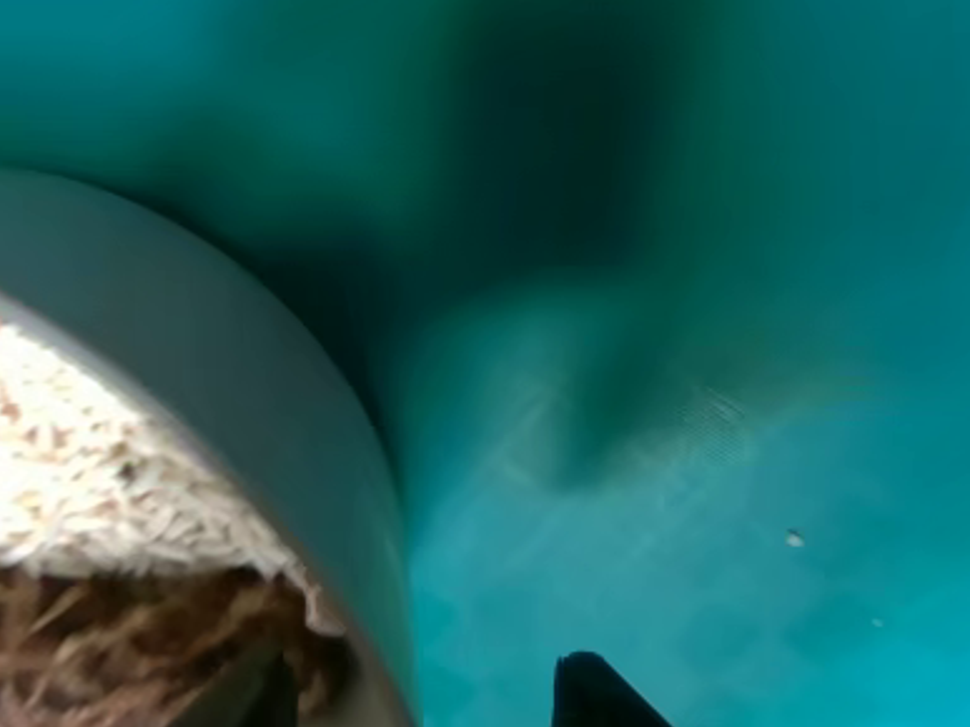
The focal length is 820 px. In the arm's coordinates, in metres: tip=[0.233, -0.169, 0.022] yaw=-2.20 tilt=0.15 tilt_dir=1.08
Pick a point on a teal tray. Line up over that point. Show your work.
Teal tray: pixel (733, 224)
Going straight down, the gripper lands at: (447, 541)
Offset right in the picture ~ 0.031 m
Offset up in the picture ~ 0.049 m
Picture right, in the arm's axes = (cos(yaw), sin(yaw)) = (cos(-2.20), sin(-2.20)) = (-0.589, -0.808)
Picture up, in the arm's axes = (-sin(yaw), cos(yaw)) = (0.808, -0.589)
Move = offset right * picture right + offset up * picture up = 0.031 * (-0.589, -0.808) + 0.049 * (0.808, -0.589) = (0.021, -0.054) m
Target = tip + move = (0.233, -0.169) + (0.021, -0.054) = (0.254, -0.223) m
Length of the move = sqrt(0.021**2 + (-0.054)**2) = 0.058 m
Lined up before moving (within 0.02 m)? 0.058 >= 0.02, so no
